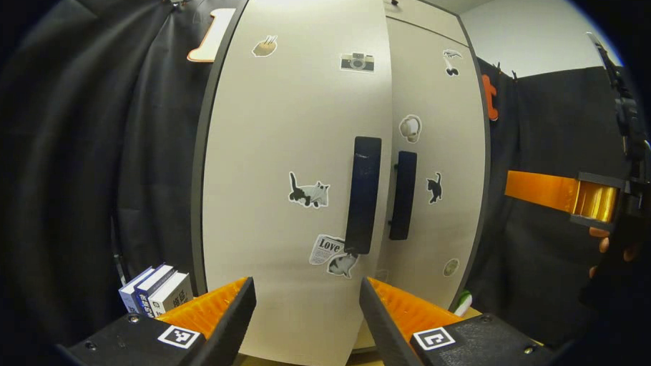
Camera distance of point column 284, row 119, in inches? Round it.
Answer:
11
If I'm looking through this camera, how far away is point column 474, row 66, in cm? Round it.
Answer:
36
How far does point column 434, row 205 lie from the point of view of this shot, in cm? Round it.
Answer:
35
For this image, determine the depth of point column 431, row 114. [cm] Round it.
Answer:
34
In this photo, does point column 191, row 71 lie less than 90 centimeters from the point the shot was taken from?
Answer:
yes
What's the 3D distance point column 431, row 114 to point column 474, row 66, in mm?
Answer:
218
